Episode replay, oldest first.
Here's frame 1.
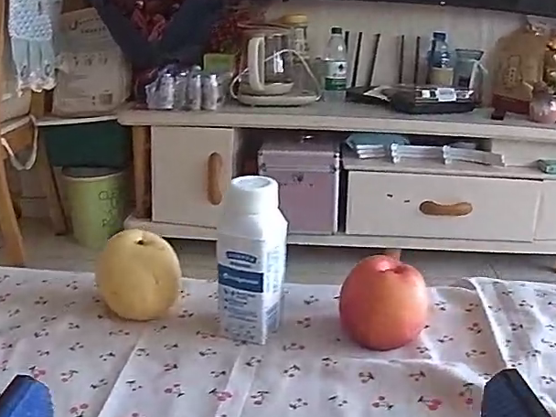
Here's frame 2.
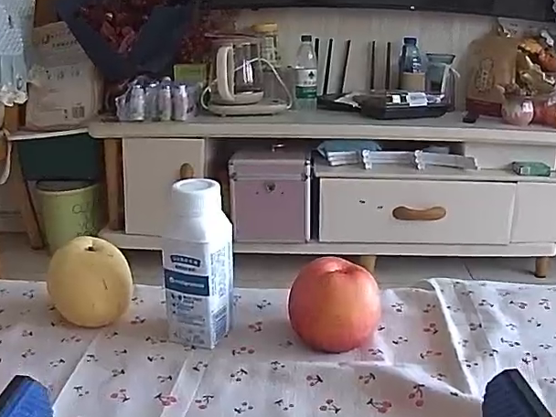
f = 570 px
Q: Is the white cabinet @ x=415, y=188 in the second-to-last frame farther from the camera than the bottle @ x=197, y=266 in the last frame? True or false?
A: True.
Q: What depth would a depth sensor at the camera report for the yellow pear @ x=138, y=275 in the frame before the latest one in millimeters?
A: About 482 mm.
